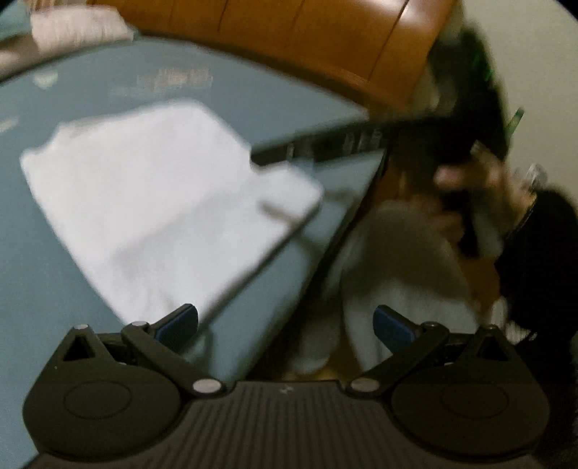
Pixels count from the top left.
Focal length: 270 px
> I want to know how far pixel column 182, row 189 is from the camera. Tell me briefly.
About 9.2 inches.
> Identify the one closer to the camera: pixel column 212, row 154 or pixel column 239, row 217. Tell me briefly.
The nearer one is pixel column 239, row 217.
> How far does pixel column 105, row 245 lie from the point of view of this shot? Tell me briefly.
It's 6.9 inches away.
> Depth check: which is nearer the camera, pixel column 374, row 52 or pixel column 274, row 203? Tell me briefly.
That's pixel column 274, row 203.
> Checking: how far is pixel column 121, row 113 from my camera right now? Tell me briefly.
12.5 inches.
